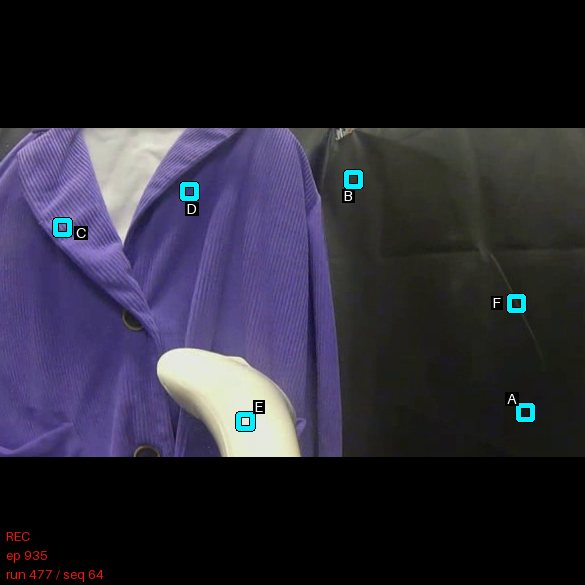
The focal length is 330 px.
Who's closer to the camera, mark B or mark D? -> mark D
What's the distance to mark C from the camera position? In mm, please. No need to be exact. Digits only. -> 205
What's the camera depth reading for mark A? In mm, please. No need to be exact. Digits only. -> 401
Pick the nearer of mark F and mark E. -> mark E
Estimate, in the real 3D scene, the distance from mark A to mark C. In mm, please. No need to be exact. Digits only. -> 661
